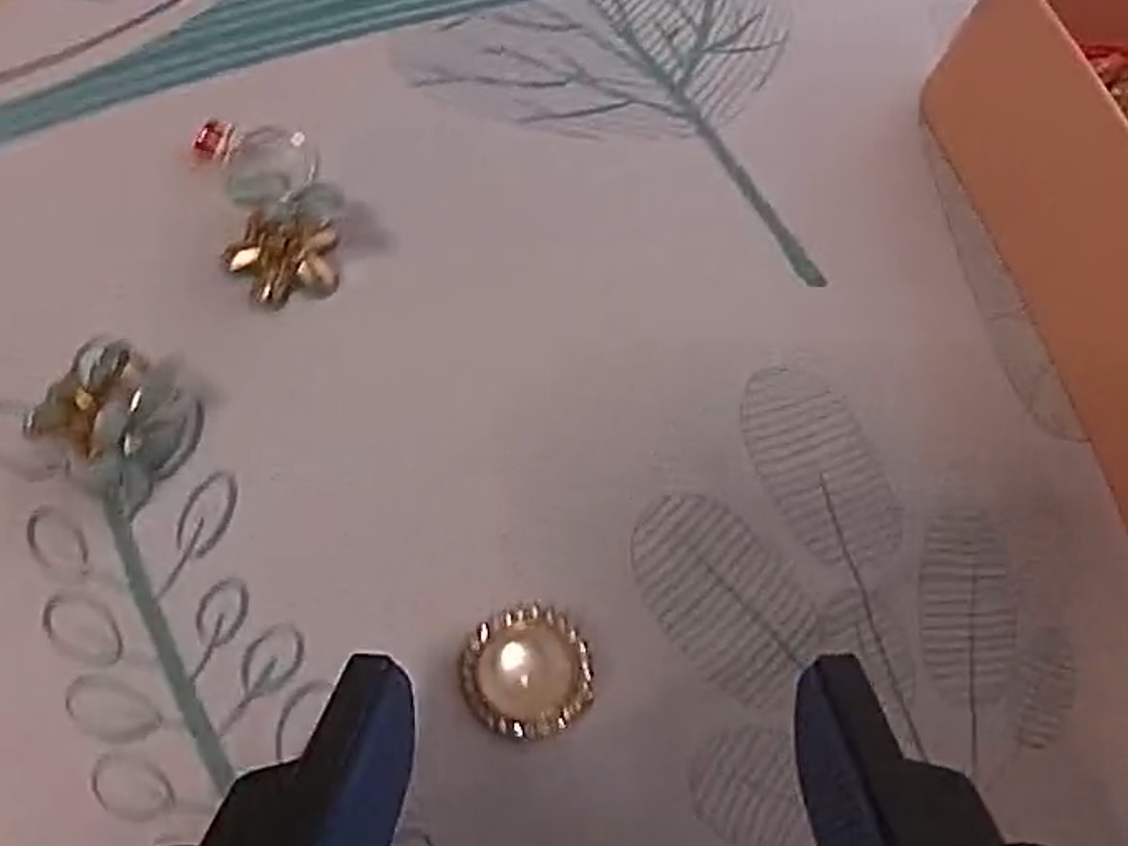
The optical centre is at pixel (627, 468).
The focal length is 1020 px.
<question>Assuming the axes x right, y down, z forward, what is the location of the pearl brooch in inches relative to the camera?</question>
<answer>(-0.5, 1.6, 5.9)</answer>
